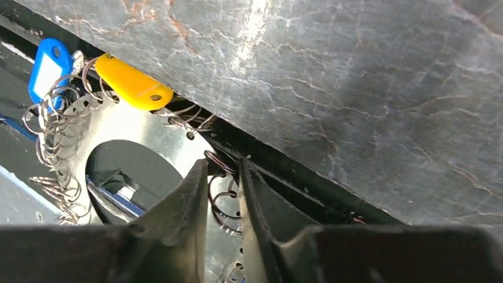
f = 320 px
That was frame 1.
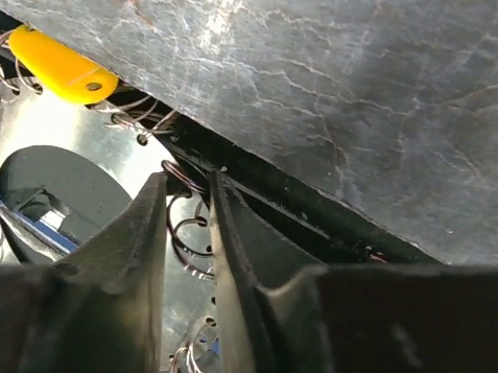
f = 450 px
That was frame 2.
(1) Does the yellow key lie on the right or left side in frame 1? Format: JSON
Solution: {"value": "left"}
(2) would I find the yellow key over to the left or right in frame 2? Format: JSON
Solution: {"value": "left"}
